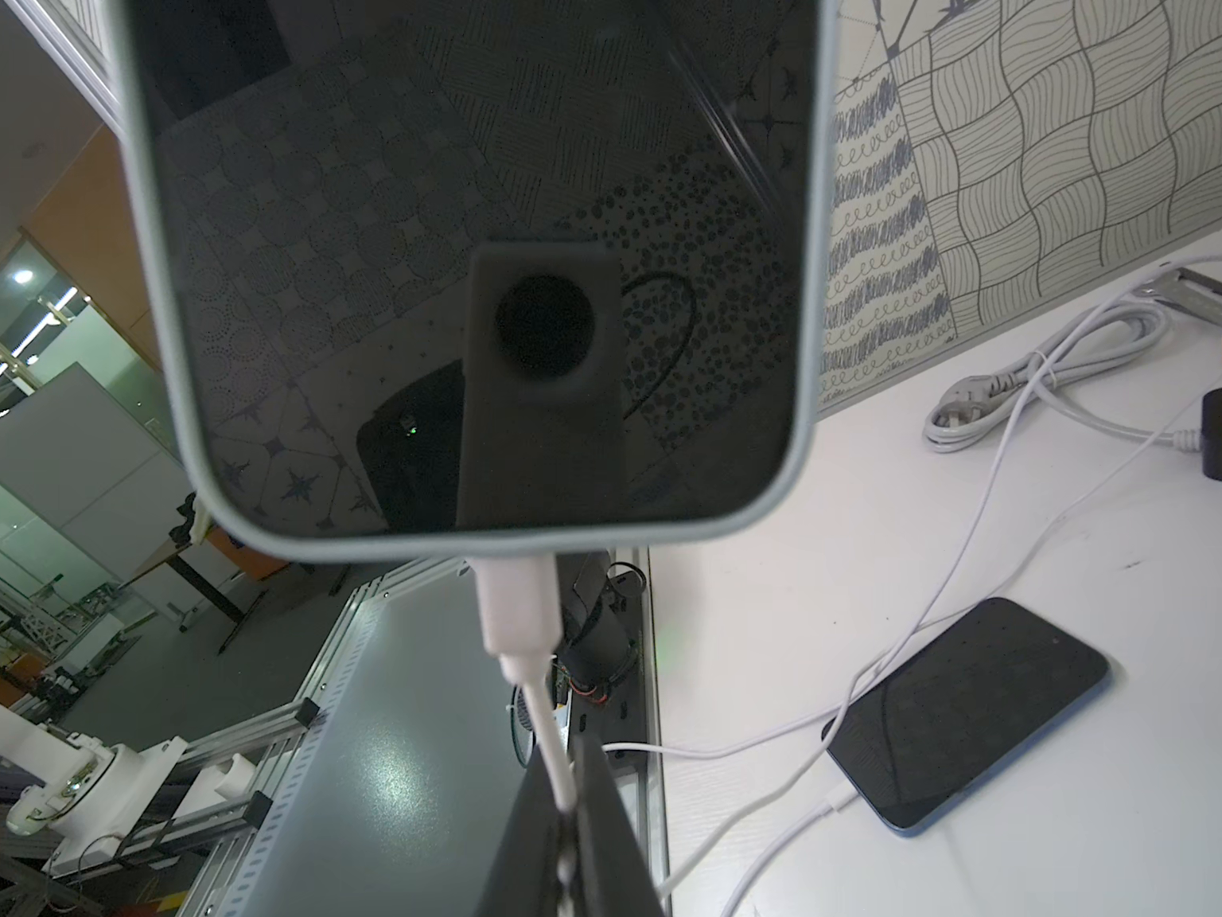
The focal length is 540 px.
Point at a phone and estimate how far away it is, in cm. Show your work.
Location: (953, 714)
Edges: (857, 790), (1060, 629)
Apparent span = sqrt((1060 - 857)^2 + (790 - 629)^2) = 259 px
Actual span ≈ 14.7 cm
Distance from the camera = focal length * actual span / apparent span = 540 * 14.7 / 259 = 30.6 cm
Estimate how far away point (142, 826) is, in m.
0.727
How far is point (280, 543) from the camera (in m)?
0.061
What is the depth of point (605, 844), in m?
0.069
